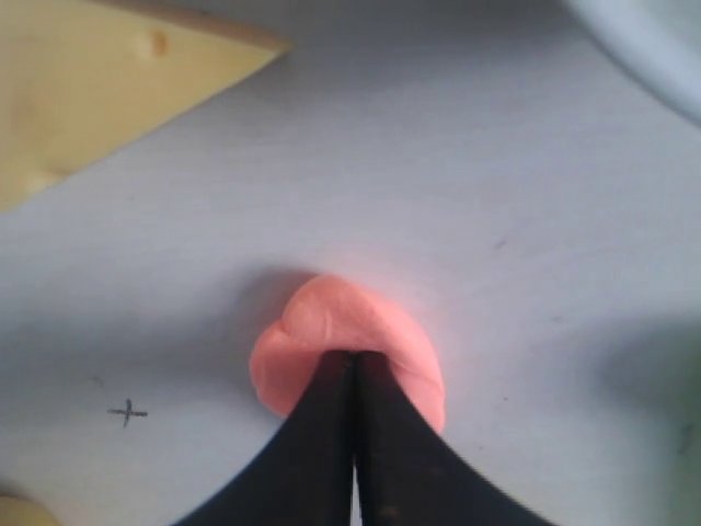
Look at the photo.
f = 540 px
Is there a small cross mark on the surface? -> Yes, on the left side.
Between the point at (554, 203) and the cheese wedge @ (100, 89), what's closest to the camera? Reply in plain English. -> Pretty sure it's the cheese wedge @ (100, 89).
how far away is the point at (295, 103) from the camera in this shot
No need to be exact. Reply in plain English. -> About 12 cm.
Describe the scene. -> A black gripper points at a rounded, salmon-pink object on a pale grey surface. A yellow cheese wedge is at the top left, and the curved edge of something white is at the top right. Parts of a green object and another yellow object show at the edges, and a small dark cross is marked on the surface.
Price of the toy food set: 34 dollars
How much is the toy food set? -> 34 dollars
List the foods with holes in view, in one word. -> Cheese
